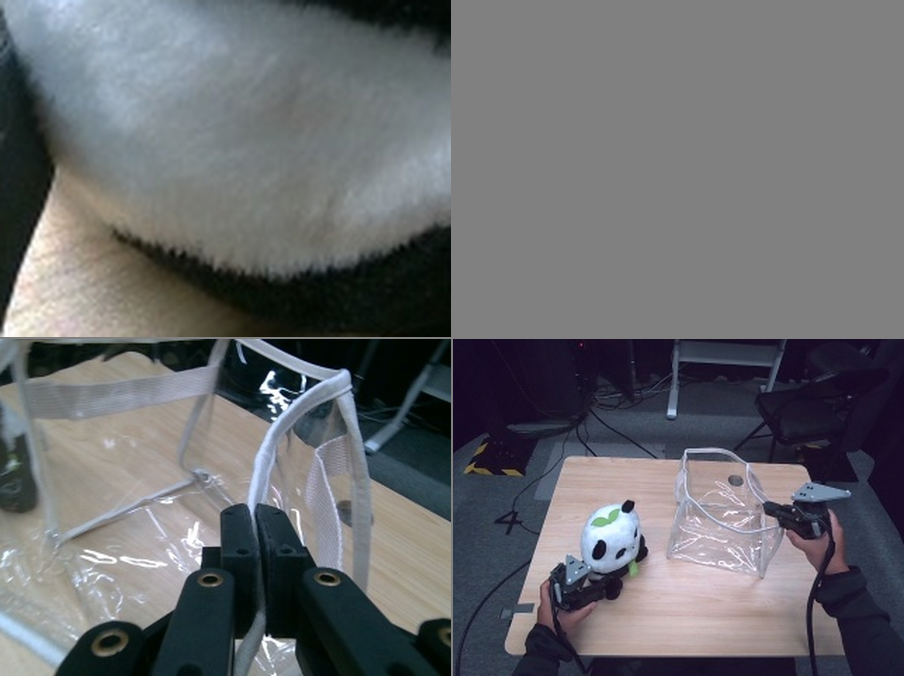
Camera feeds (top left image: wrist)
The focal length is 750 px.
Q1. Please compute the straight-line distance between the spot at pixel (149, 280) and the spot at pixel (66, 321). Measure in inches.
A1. I get 0.6 in.

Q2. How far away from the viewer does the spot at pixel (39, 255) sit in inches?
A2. 5.4 in.

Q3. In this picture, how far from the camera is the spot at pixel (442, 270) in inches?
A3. Roughly 4.1 in from the viewpoint.

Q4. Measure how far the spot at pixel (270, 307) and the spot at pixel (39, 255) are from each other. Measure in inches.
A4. Just about 1.8 in.

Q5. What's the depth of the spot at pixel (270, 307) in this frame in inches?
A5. Looks like 4.5 in.

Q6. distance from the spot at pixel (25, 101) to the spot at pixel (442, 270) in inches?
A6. Estimated: 2.4 in.

